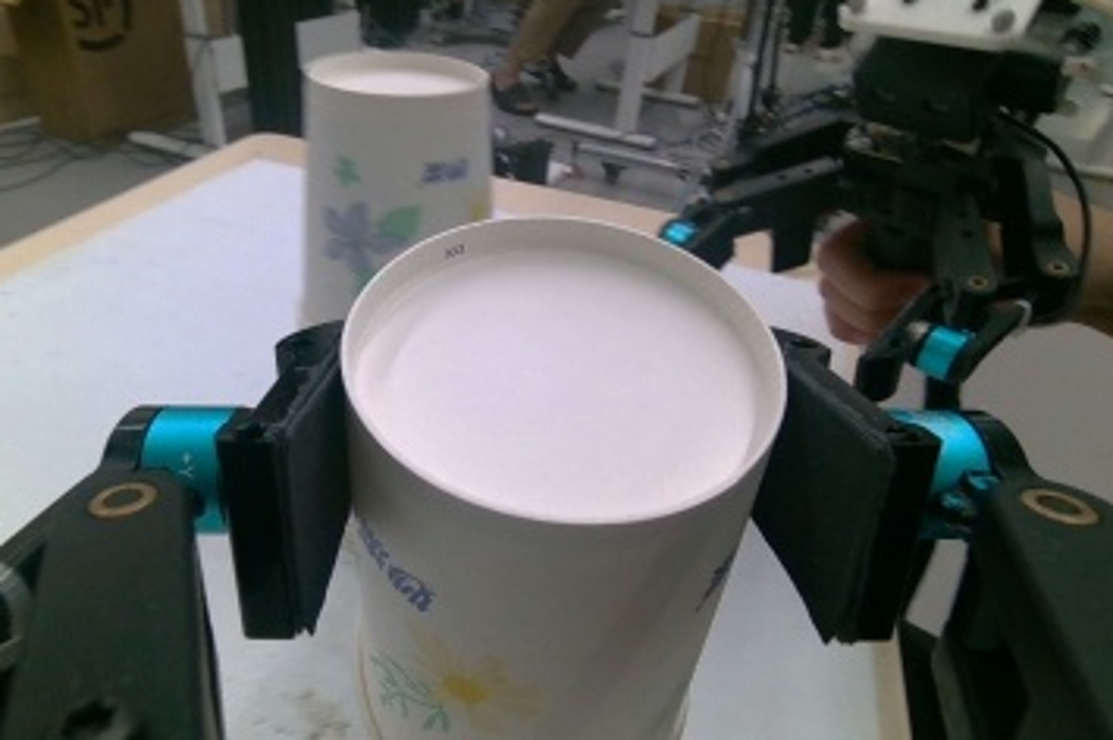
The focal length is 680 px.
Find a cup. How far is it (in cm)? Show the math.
Pixel: (556, 459)
Edges: (352, 479), (760, 479)
Size in the image = 760 − 352 = 408 px
True size ≈ 4.8 cm
Distance = focal length × true size ÷ size in the image = 680 × 4.8 ÷ 408 = 8.0 cm
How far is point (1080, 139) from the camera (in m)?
2.90
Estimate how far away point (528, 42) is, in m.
2.85
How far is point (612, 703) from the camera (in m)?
0.09
